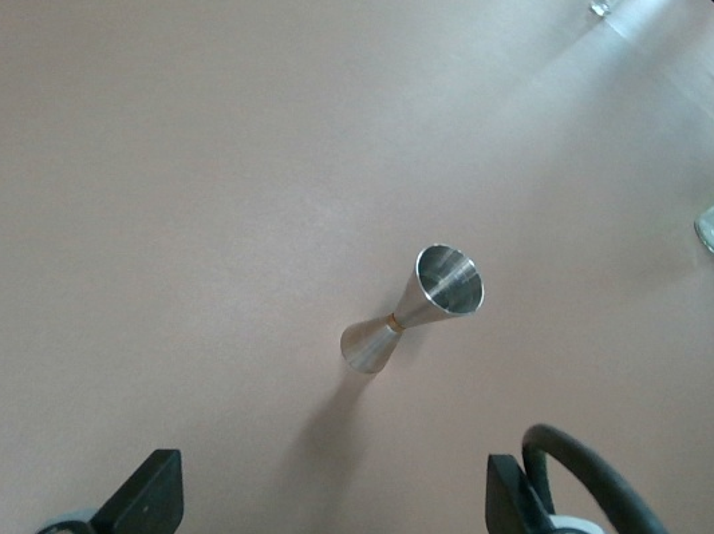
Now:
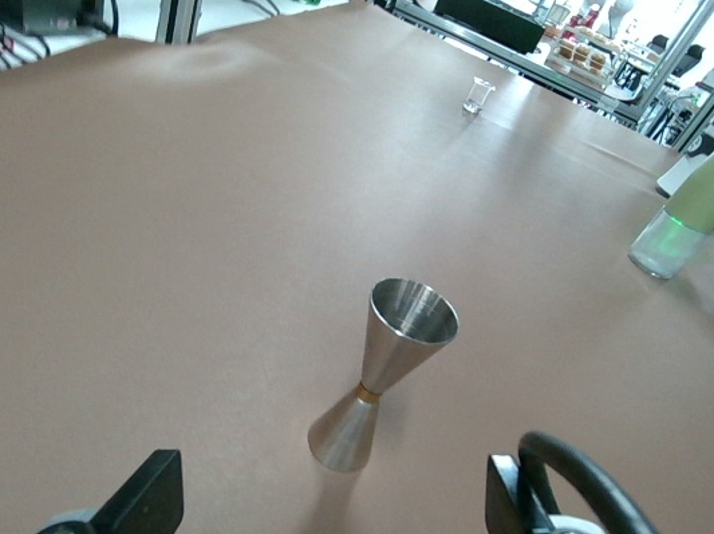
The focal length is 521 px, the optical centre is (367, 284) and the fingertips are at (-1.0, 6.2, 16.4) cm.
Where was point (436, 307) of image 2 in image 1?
[470, 279]
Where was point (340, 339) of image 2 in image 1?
[389, 256]
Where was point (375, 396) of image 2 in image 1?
[401, 328]
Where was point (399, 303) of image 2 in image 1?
[442, 264]
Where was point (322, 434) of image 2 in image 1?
[352, 339]
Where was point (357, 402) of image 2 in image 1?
[385, 327]
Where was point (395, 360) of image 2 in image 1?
[421, 313]
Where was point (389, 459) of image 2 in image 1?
[401, 372]
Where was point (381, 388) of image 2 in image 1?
[407, 325]
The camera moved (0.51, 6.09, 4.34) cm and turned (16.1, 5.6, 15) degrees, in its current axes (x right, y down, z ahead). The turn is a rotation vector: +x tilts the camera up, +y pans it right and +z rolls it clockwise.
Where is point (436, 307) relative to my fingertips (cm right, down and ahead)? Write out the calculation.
Same point in image 1: (470, 279)
Lens distortion: small
With the camera's turn undone = (470, 279) rotated by (-16.1, -5.6, -15) degrees = (435, 406)
Parallax in y = 406 - 307 = 99 px
Pixels from centre = 406 - 284 = 122 px
Depth = (focal length * move down - pixels from centre * move ahead) / parallax = (521 * 6.09 - 122 * 4.34) / 99 = (3172.89 - 529.48) / 99 = 2643.41 / 99 = 26.7 cm
Right of the camera = (x - centre x) * depth / focal length = (436 - 367) * 26.7 / 521 = 3.5 cm
Down from the camera = (y - centre y) * depth / focal length = (307 - 284) * 26.7 / 521 = 1.2 cm
Offset = (right, down, depth) - fingertips = (3.5, 1.2, 26.7) - (-1.0, 6.2, 16.4) = (4.5, -5.0, 10.3) cm
Would the fingertips close on that exact spot? no
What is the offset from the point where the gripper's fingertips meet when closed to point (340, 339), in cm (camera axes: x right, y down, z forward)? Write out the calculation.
Same point in image 1: (389, 256)
Lens distortion: small
With the camera's turn undone = (389, 256) rotated by (-16.1, -5.6, -15) degrees = (350, 405)
Parallax in y = 405 - 339 = 66 px
Pixels from centre = 405 - 284 = 121 px
Depth = (focal length * move down - pixels from centre * move ahead) / parallax = (521 * 6.09 - 121 * 4.34) / 66 = (3172.89 - 525.14) / 66 = 2647.75 / 66 = 40.1 cm
Right of the camera = (x - centre x) * depth / focal length = (340 - 367) * 40.1 / 521 = -2.1 cm
Down from the camera = (y - centre y) * depth / focal length = (339 - 284) * 40.1 / 521 = 4.2 cm
Offset = (right, down, depth) - fingertips = (-2.1, 4.2, 40.1) - (-1.0, 6.2, 16.4) = (-1.1, -2.0, 23.7) cm
Would the fingertips close on that exact spot? no
